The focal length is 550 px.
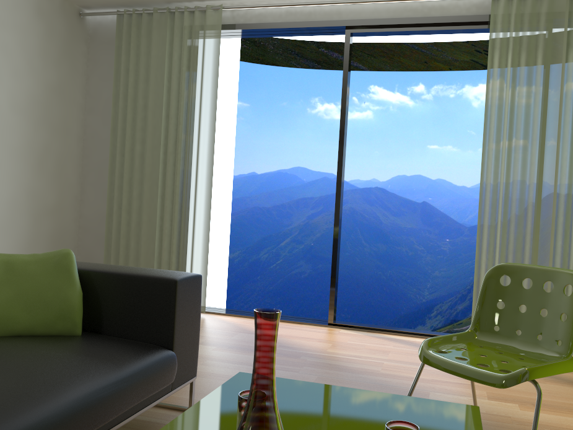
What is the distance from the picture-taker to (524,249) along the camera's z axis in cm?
392

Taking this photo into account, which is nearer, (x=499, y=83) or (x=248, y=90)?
(x=499, y=83)

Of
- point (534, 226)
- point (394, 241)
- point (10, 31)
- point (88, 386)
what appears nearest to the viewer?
point (88, 386)

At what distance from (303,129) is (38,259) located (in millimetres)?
8663

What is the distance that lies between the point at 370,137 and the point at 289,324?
21.9 feet

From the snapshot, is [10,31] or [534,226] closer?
[534,226]

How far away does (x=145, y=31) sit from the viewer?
480 cm

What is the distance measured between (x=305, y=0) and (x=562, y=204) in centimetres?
253

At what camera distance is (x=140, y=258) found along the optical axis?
4.77 metres

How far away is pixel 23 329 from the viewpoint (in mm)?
2145

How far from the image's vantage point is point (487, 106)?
401 cm

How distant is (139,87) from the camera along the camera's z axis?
480cm

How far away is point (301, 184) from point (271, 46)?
8.88 feet

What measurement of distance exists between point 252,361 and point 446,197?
7.62 meters

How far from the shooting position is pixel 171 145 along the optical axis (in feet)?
15.5

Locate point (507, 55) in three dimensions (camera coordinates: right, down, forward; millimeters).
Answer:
(1611, -1162, 3977)

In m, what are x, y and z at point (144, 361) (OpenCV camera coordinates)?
(-0.52, 0.54, 2.03)

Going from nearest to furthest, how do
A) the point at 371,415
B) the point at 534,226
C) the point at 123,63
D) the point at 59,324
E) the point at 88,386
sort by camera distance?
the point at 371,415 → the point at 88,386 → the point at 59,324 → the point at 534,226 → the point at 123,63

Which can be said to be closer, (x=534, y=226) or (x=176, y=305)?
(x=176, y=305)

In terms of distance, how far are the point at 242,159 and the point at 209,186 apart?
5.91 m

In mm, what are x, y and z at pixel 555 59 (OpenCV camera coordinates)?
(1904, -1099, 3859)

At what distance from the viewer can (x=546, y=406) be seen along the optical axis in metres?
2.78

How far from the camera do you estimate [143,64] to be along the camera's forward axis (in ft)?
15.8
